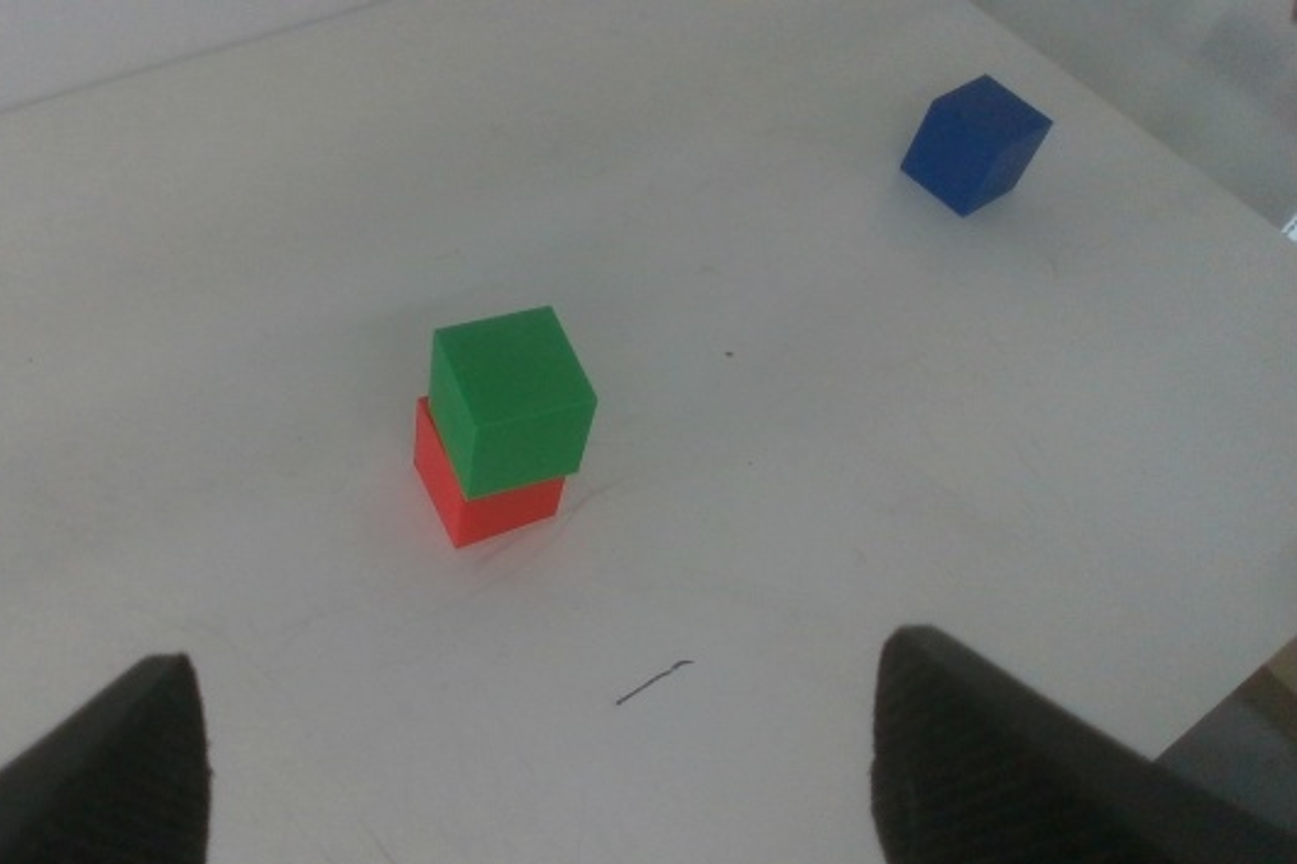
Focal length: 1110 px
Prompt: Would you mind estimating how wide the blue cube at <975, 140> is?
Response: 66 mm

Prompt: Say which is nearer to the lens: the blue cube at <975, 140> or the green cube at <515, 390>.
Response: the green cube

Prompt: Can you tell how far the red cube at <500, 512> is from the camera?
Response: 487 mm

